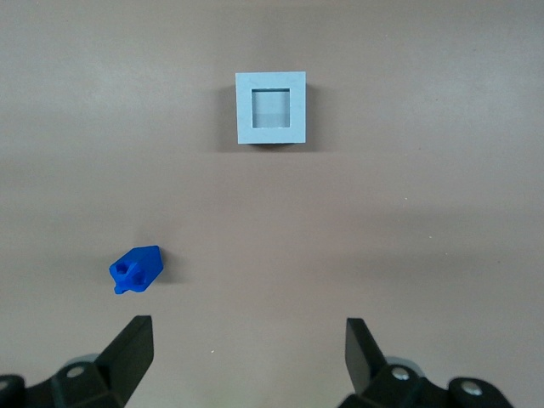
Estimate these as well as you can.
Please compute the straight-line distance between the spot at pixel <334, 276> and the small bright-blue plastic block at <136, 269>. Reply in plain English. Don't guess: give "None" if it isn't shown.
From the spot at pixel <334, 276> to the small bright-blue plastic block at <136, 269> it is 31.6 centimeters.
